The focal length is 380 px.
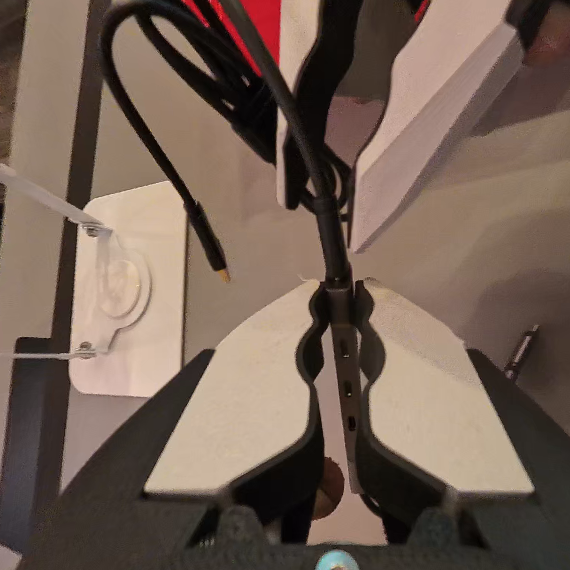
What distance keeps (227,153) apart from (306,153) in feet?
1.030

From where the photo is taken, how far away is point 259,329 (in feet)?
0.335

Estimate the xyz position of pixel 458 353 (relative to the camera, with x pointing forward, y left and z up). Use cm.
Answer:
(8.6, -4.2, -1.7)

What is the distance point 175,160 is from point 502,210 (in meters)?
0.335

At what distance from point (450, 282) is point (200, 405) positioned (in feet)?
0.769

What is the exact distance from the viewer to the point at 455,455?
0.062m

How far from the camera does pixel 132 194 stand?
1.515 feet

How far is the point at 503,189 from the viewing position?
10.14 inches

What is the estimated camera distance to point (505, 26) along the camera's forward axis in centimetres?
7.7

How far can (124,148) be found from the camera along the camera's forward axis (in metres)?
0.488

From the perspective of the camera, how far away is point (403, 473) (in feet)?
0.201

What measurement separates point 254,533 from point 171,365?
0.357m

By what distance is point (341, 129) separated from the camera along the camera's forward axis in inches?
13.28

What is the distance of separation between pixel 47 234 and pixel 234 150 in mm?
299

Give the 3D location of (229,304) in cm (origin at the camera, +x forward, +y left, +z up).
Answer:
(37.1, 4.9, -2.0)

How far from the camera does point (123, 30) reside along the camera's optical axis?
0.524 m

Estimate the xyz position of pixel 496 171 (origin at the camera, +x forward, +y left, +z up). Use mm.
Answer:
(262, -155, 83)
